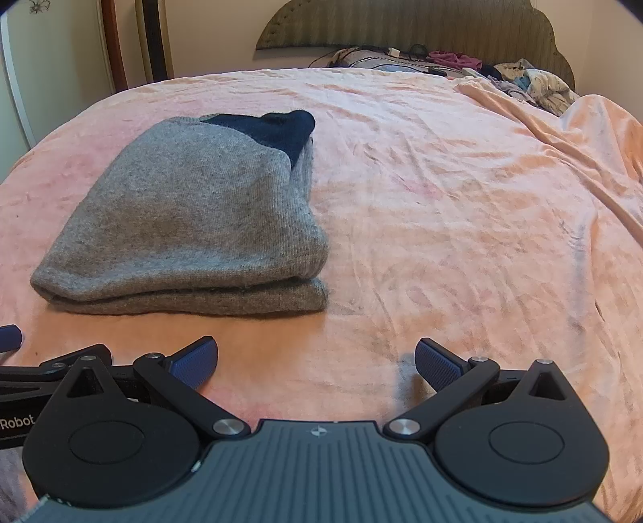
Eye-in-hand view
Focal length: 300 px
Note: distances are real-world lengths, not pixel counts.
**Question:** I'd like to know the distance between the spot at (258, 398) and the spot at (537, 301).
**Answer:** 0.193 metres

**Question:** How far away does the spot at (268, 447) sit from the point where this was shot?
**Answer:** 0.052 metres

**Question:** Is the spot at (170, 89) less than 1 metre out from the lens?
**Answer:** yep

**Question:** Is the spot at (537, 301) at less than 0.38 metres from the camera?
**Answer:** yep

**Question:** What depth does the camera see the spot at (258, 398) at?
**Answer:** 0.136 metres

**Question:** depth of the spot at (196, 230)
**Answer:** 0.183 metres

